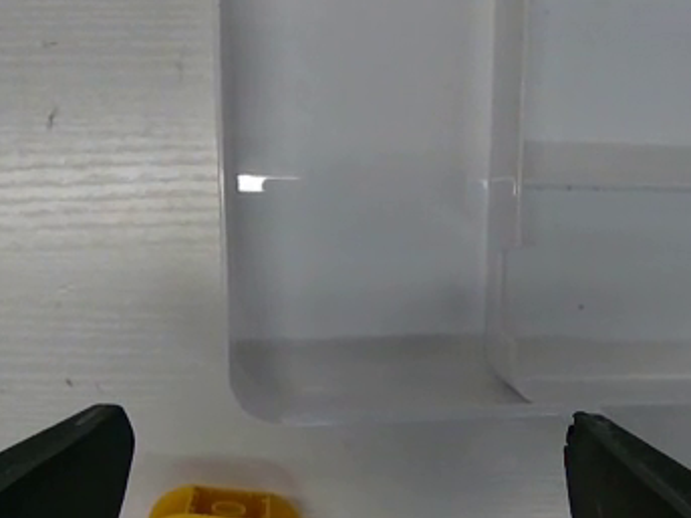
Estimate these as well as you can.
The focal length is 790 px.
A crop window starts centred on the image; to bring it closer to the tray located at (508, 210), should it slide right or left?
Right.
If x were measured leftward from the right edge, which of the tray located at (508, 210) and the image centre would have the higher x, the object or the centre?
The centre.
